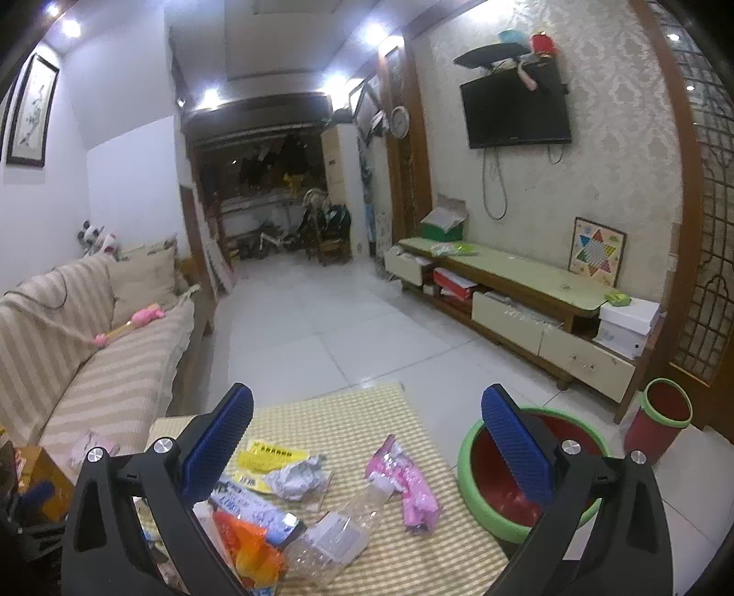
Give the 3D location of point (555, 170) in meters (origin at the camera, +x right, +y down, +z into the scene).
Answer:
(0.995, -0.738, 1.116)

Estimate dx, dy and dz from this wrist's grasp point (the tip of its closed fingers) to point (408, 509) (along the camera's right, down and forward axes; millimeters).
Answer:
(48, 199, 140)

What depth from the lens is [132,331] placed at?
3.550ft

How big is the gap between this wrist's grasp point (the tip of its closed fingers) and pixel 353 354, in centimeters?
139.6

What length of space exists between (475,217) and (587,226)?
873 mm

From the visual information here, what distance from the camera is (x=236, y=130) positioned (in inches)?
123.81

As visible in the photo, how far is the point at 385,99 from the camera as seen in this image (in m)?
2.207

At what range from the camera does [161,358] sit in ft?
2.721

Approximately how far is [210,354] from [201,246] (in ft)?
3.810

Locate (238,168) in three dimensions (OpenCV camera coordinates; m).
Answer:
(-2.035, -2.215, 3.710)

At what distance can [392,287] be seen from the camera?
7.845ft

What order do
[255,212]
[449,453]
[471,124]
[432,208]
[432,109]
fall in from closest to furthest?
[449,453]
[471,124]
[432,109]
[432,208]
[255,212]

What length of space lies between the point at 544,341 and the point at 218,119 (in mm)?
4460

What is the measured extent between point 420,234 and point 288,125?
2782mm

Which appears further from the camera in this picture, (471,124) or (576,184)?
(471,124)

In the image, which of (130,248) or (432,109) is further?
(432,109)

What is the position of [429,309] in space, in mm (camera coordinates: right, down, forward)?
(427, -2, 1931)

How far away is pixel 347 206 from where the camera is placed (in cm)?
311.6

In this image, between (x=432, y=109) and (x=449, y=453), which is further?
(x=432, y=109)

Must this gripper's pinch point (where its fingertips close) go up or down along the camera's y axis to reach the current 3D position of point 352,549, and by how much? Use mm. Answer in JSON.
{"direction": "down", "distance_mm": 221}

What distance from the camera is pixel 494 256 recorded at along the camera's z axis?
1.557m

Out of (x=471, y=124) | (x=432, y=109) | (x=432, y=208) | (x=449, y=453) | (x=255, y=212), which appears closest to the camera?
(x=449, y=453)

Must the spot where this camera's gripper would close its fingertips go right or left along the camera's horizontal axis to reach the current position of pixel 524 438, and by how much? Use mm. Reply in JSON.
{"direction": "right", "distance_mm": 50}

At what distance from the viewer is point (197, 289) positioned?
1600 mm

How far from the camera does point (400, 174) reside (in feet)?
7.975

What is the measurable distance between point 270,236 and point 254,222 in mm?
390

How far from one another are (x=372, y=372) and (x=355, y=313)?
0.700 meters
